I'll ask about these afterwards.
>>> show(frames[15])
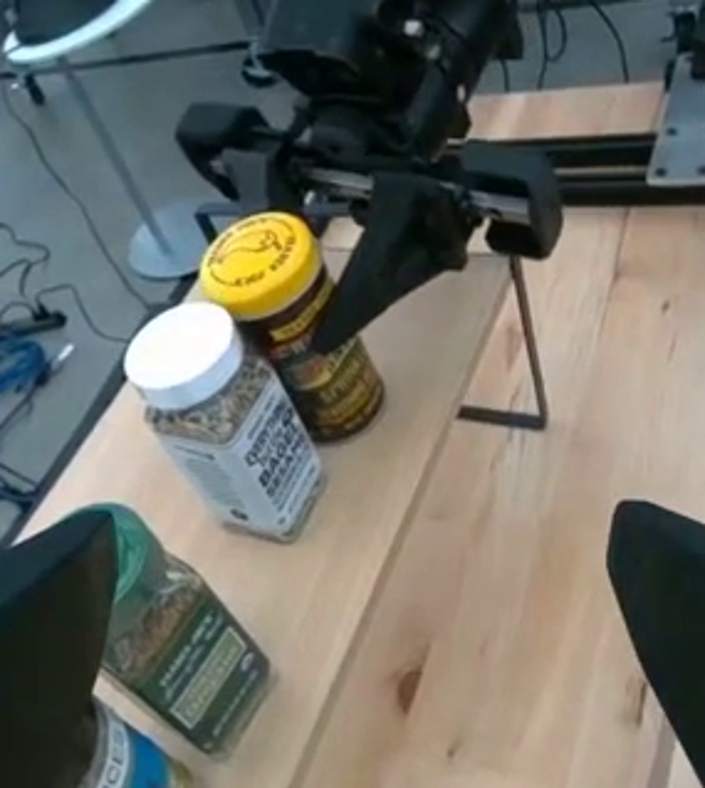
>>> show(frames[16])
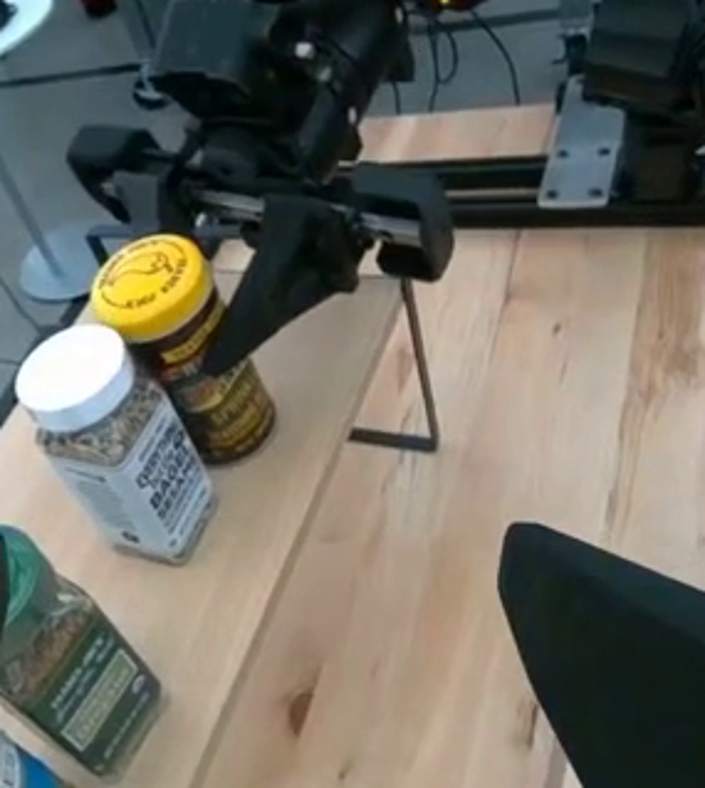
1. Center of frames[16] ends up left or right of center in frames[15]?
right
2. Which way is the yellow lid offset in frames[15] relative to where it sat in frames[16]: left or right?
right
